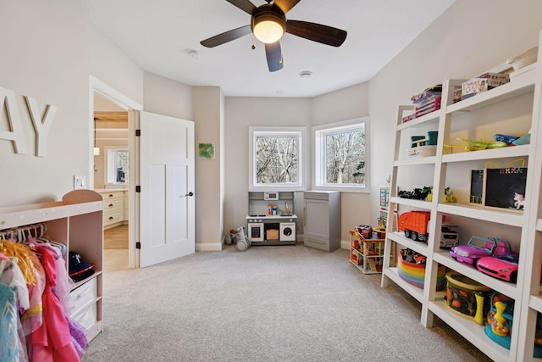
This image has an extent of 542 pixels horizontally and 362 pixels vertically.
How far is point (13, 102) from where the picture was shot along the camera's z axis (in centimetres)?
131

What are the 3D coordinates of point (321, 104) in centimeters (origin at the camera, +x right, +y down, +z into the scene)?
(91, -138, 411)

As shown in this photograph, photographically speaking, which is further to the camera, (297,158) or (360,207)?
(297,158)

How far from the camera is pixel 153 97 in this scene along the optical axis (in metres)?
3.27

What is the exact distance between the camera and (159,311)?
202 cm

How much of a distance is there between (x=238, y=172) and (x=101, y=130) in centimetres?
399

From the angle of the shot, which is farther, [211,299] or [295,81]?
[295,81]

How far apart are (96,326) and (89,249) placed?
0.58 meters

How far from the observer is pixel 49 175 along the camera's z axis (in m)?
1.58

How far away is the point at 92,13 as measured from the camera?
205 cm

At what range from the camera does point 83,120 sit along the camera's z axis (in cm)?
189

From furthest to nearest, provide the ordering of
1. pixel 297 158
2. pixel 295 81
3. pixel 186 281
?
pixel 297 158 → pixel 295 81 → pixel 186 281

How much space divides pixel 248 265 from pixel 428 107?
2687mm

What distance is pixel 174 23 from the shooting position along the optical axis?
2.18 metres

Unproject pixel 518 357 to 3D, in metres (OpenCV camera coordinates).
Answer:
(1.27, 0.90, 1.17)

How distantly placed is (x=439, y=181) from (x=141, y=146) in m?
3.31

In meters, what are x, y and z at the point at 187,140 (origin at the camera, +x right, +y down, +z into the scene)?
(-1.29, -0.63, 3.53)

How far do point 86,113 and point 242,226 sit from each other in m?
2.85

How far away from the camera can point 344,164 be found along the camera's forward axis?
3.99 m

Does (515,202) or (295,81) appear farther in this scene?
(295,81)

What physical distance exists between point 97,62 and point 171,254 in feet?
8.23

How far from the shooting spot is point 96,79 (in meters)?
2.24

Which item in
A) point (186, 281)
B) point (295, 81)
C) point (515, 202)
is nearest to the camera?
point (515, 202)
